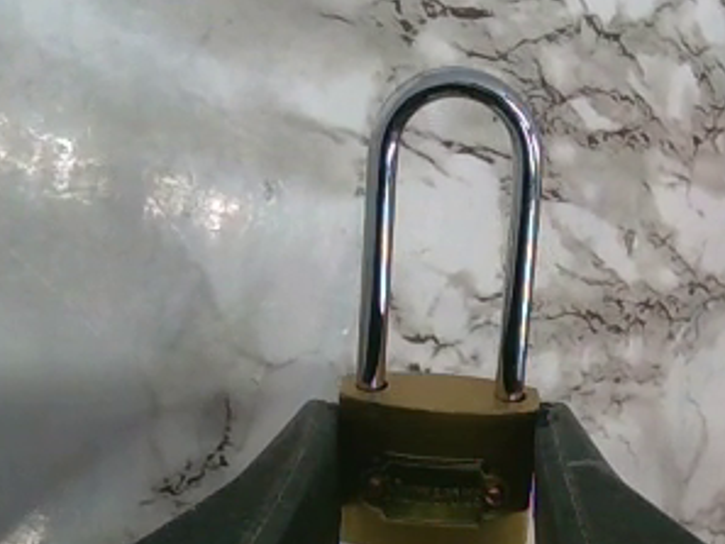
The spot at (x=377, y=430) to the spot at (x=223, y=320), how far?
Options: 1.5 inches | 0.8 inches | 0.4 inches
1.5 inches

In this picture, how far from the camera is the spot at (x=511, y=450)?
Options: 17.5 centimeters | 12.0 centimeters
12.0 centimeters

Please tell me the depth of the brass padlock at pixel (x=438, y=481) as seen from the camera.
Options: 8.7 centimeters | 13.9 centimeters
13.9 centimeters

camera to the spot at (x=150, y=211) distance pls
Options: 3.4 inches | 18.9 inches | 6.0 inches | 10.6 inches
6.0 inches

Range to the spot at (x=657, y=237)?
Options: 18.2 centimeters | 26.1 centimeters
26.1 centimeters

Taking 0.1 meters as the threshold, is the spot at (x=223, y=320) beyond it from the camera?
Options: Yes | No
Yes

